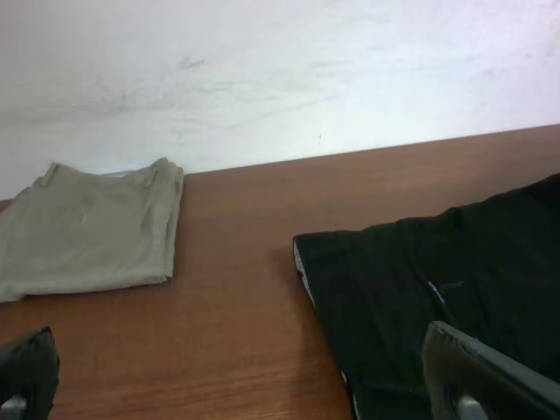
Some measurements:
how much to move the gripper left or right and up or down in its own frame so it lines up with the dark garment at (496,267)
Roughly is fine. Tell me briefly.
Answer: It's 9 in to the right and 5 in down.
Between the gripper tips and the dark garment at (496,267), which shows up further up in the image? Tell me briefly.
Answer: The dark garment at (496,267) is further up in the image.
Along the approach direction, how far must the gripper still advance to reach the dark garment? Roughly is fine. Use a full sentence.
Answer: In the gripper's forward direction, the gap from the tips to the dark garment measures 9 in.
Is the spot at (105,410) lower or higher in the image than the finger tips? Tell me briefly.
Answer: In the image, the spot at (105,410) appears lower than the finger tips.
